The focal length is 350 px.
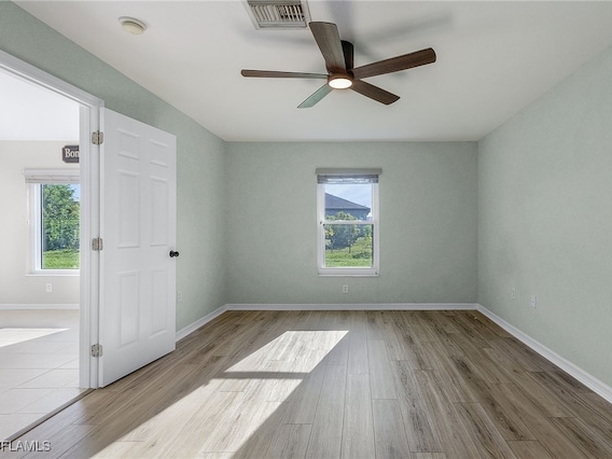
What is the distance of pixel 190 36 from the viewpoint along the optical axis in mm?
2401

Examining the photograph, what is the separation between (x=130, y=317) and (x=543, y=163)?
158 inches

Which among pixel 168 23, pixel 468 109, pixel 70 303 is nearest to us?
pixel 168 23

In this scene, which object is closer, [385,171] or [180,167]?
[180,167]

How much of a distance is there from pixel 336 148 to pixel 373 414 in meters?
3.84

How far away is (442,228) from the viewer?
5082 mm

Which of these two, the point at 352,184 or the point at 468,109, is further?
the point at 352,184

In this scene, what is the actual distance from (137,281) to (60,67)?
66.2 inches

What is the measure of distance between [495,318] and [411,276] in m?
1.23

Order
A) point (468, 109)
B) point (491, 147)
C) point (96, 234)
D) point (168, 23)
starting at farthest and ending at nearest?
1. point (491, 147)
2. point (468, 109)
3. point (96, 234)
4. point (168, 23)

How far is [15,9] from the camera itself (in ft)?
7.02

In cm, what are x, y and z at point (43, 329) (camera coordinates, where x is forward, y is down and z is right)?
(437, 122, -319)

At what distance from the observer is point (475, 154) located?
5.06 meters

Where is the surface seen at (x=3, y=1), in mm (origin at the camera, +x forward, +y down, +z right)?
(2079, -1314, -1739)

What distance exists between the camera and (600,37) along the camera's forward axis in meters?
2.29

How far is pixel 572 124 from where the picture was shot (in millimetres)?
2811

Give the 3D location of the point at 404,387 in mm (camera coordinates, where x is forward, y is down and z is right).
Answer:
(2607, 1203, 754)

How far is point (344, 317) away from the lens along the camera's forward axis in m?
4.73

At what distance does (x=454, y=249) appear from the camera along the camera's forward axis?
5062 mm

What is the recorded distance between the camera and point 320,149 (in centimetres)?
523

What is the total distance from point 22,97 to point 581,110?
5365 millimetres

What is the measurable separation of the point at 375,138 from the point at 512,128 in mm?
1742
